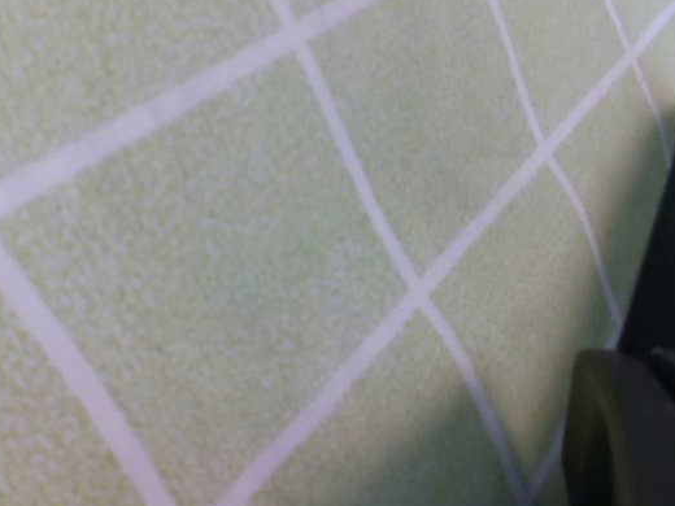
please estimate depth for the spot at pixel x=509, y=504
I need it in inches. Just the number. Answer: 4.6
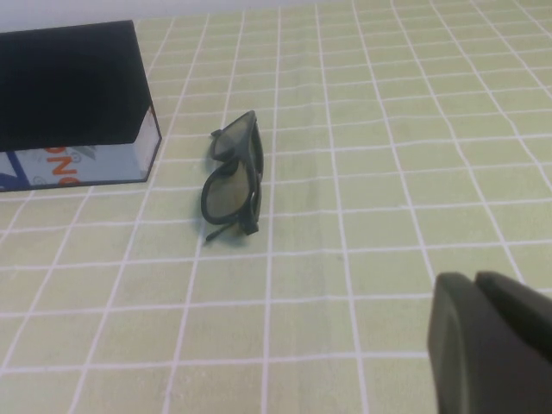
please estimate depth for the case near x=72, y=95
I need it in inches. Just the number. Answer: 16.6
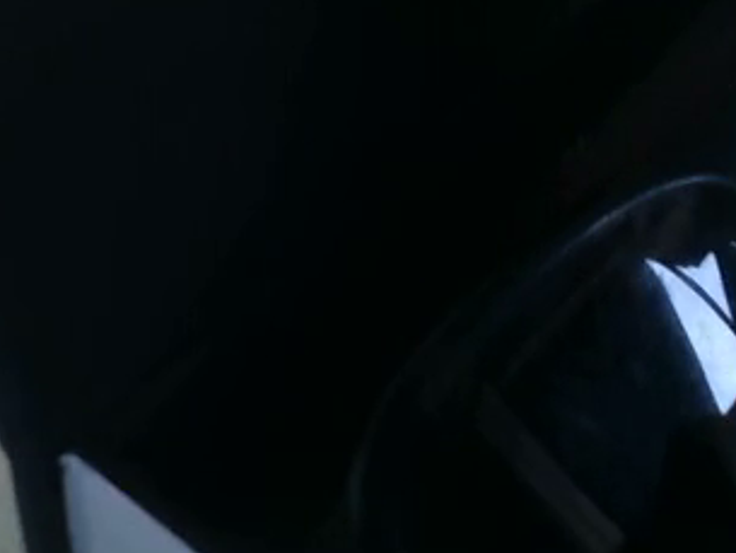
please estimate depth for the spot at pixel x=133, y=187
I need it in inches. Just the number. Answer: 4.3
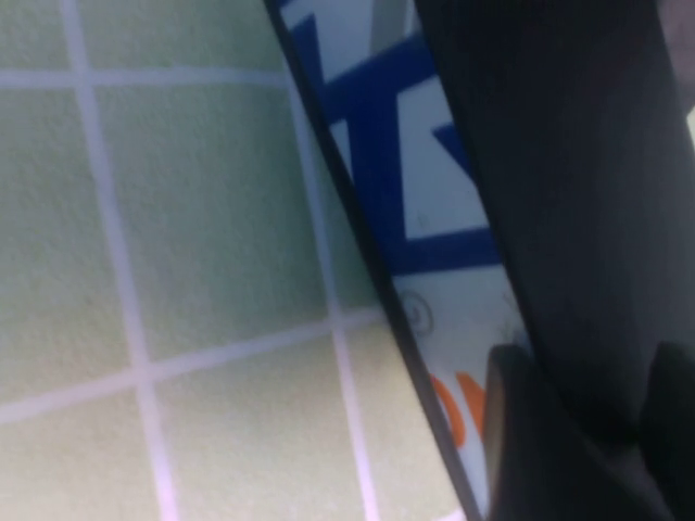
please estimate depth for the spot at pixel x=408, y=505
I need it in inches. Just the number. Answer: 5.4
